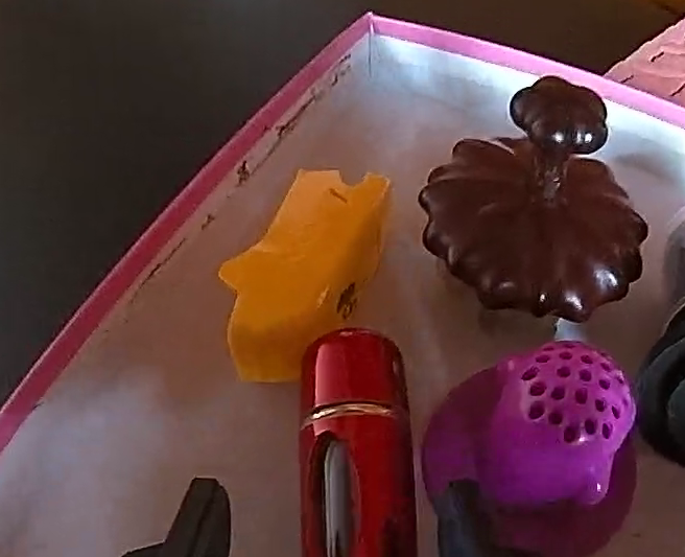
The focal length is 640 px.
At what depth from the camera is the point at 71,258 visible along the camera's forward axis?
24.7 centimetres

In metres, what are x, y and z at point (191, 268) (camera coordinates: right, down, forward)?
(-0.045, -0.003, 0.190)

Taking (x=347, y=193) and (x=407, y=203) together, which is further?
(x=407, y=203)

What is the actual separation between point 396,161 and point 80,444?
137 mm

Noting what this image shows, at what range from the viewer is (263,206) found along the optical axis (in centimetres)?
20.8

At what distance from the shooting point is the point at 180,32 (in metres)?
0.37

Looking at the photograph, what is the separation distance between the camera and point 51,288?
0.24 metres

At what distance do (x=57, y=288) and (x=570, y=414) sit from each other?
0.649 ft

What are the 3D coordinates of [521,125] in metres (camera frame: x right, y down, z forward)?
(0.042, -0.036, 0.144)

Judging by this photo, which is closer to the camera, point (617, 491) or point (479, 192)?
point (617, 491)

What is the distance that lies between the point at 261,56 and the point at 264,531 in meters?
0.27

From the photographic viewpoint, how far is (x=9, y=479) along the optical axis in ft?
0.46

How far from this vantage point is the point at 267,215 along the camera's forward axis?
0.681 feet

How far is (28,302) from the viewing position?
23.3cm

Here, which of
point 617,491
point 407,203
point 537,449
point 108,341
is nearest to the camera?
point 537,449

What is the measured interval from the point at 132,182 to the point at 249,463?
165 mm

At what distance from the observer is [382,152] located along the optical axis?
223 mm
